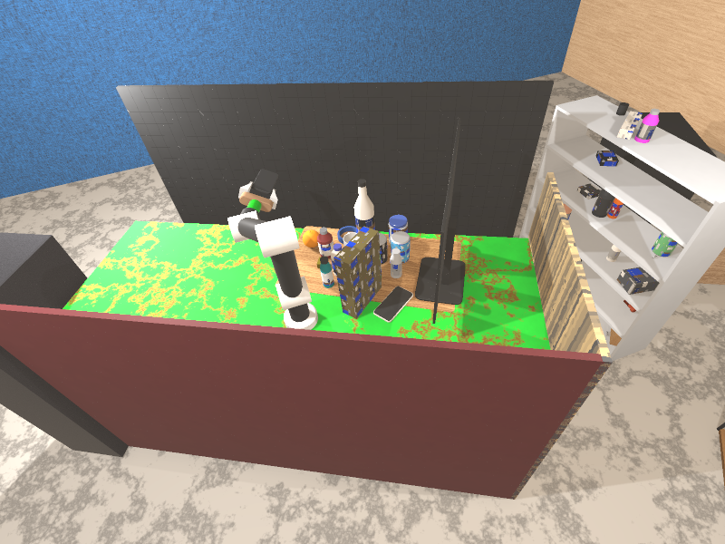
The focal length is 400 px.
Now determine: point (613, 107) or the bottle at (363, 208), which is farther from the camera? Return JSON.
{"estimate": "point (613, 107)"}
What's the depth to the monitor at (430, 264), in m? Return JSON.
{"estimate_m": 1.56}
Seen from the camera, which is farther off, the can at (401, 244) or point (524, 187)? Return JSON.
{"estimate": "point (524, 187)"}
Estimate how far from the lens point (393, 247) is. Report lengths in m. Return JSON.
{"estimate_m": 1.54}
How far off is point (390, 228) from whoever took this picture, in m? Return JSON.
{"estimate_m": 1.60}
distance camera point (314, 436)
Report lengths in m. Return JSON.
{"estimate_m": 1.51}
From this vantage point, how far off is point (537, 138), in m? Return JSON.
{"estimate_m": 1.65}
